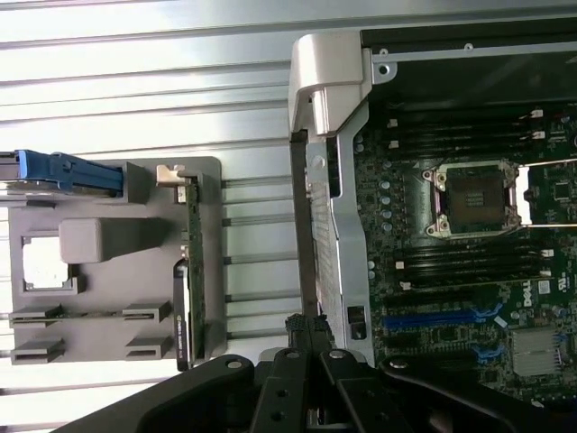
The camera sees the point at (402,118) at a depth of 346 millimeters.
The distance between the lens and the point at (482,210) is 353 millimeters.
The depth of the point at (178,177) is 247 millimeters.
